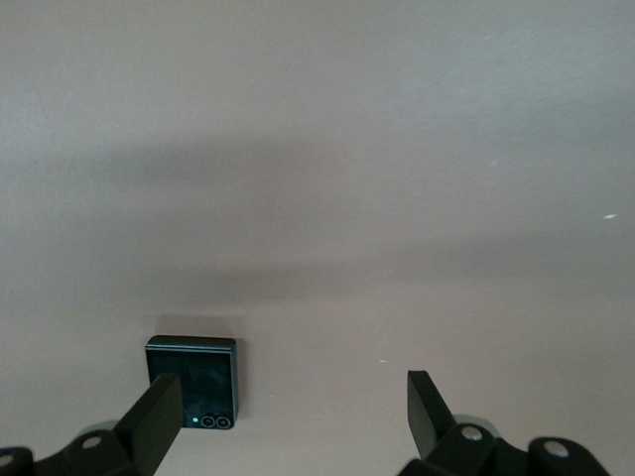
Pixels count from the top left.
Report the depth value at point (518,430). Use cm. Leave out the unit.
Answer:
33.9
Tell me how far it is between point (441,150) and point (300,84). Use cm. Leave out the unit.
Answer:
10.8
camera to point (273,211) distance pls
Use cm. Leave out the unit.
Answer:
28.7
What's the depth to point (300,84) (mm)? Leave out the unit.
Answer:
261
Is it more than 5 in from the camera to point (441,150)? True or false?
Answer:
true
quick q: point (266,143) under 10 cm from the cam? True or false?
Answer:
false
